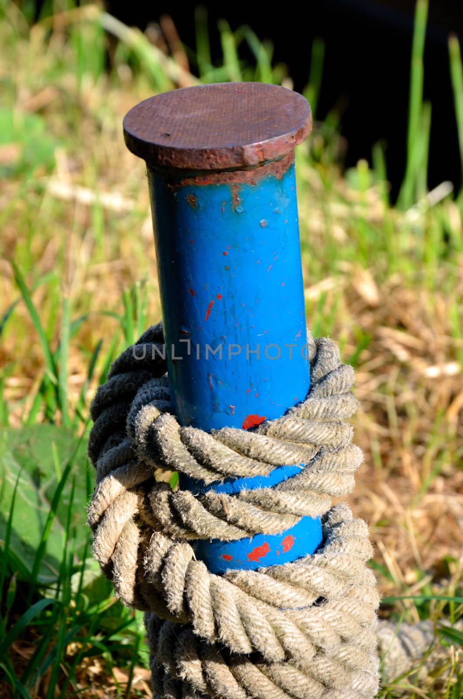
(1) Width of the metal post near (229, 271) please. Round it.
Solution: 9 cm
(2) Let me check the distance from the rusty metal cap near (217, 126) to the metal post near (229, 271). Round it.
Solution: 10 cm
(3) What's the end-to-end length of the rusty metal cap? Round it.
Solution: 12 cm
